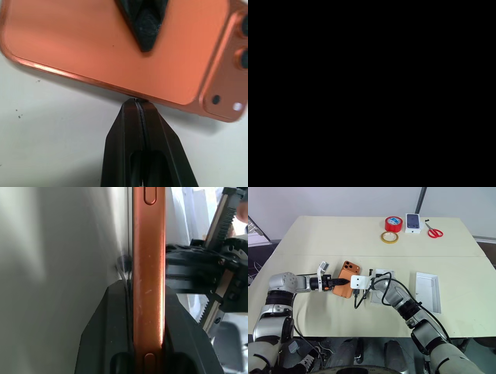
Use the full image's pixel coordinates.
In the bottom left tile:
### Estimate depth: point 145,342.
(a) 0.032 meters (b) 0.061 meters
b

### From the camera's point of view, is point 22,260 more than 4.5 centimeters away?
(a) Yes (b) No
a

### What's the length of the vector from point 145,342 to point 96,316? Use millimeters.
19 millimeters

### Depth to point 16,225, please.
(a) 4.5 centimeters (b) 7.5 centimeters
b

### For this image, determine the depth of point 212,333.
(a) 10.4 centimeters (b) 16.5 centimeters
b

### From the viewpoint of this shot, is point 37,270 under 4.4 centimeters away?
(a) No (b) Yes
a

